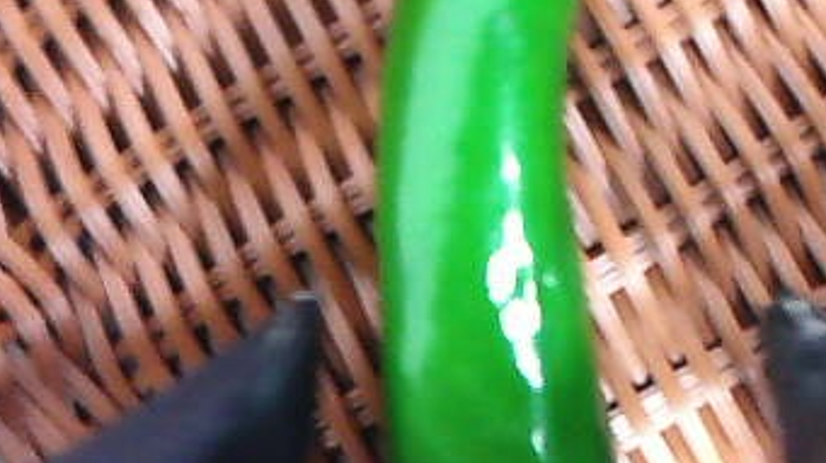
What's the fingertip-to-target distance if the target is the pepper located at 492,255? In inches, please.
The fingertips are 0.5 in from the pepper located at 492,255.
